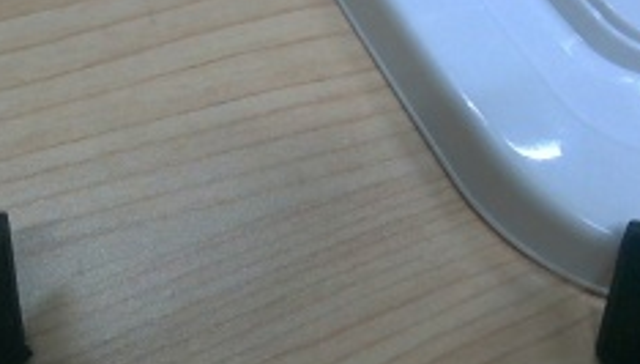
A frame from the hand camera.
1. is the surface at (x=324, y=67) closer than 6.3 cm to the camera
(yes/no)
no
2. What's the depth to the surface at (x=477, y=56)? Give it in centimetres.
11.6
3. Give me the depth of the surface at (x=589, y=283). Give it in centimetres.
10.5
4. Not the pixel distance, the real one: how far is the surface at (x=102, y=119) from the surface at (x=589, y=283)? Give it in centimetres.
9.2
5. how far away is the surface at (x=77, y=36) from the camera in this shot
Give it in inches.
4.7
